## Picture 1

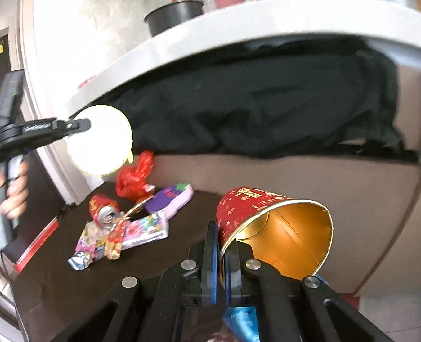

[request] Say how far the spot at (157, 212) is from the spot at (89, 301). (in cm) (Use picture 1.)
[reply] 22.5
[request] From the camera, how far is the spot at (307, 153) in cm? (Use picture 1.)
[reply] 26.0
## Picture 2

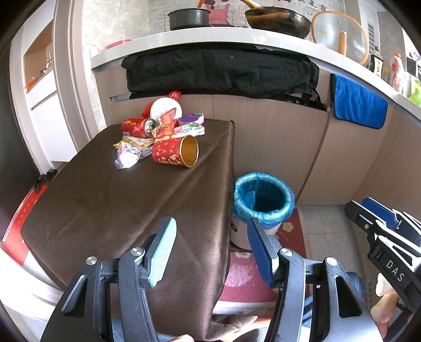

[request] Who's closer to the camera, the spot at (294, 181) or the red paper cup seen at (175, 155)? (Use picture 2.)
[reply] red paper cup seen at (175, 155)
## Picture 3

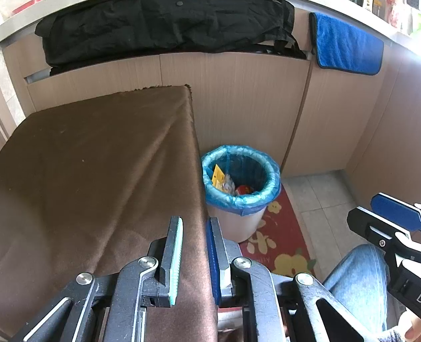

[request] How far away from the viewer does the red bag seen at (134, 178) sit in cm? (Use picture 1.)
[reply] 42.5
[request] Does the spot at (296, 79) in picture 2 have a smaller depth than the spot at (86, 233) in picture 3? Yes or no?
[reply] No
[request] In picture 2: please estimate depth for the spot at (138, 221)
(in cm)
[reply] 23.3
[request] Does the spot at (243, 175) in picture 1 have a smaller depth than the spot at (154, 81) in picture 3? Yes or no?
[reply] Yes
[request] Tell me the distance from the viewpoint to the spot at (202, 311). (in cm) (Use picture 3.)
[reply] 16.2
